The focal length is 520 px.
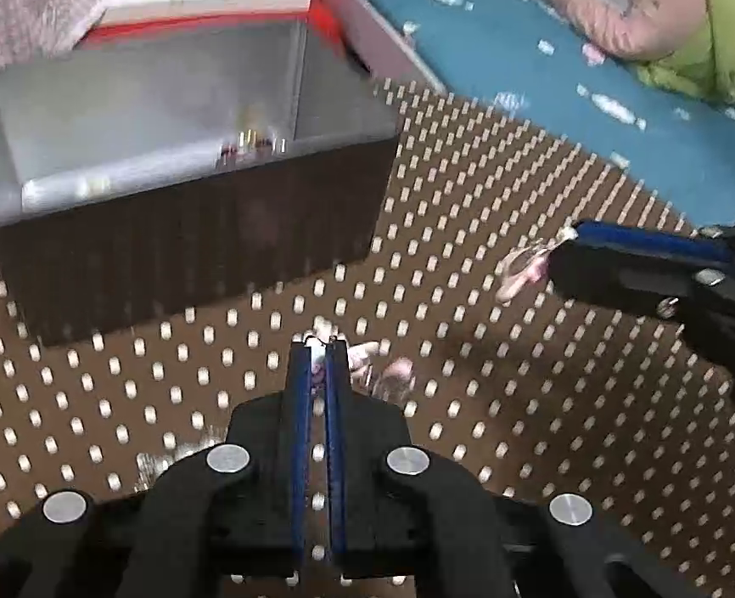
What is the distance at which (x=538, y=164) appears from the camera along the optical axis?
29.4cm

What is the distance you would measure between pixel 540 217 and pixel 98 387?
0.222 metres

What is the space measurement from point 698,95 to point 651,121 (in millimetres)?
348

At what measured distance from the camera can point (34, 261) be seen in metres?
0.134

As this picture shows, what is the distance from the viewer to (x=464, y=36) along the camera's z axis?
3.412 feet

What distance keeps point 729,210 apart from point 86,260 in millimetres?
1086

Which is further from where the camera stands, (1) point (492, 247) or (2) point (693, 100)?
(2) point (693, 100)

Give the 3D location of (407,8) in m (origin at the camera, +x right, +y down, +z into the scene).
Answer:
(0.105, -0.665, 1.081)

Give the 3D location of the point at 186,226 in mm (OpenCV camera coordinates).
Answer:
(-56, -22, 156)

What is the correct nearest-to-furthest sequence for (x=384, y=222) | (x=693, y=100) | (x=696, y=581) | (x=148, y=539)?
1. (x=148, y=539)
2. (x=696, y=581)
3. (x=384, y=222)
4. (x=693, y=100)

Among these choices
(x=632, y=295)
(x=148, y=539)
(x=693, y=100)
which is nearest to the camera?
(x=148, y=539)

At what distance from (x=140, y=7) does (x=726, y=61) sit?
1.470 metres

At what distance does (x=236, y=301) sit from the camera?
7.87 inches

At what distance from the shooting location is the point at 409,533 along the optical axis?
7.2 cm

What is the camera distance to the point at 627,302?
13.0cm

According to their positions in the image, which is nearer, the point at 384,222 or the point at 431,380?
the point at 431,380

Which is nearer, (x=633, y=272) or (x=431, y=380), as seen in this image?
(x=633, y=272)

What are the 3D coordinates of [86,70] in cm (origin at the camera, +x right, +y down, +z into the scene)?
(-11.5, -9.1, 17.9)

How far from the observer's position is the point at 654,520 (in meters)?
0.173

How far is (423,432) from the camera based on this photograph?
0.598 feet

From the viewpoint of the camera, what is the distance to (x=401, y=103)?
0.305 m

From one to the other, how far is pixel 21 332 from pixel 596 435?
8.97 inches

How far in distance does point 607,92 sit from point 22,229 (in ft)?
3.907
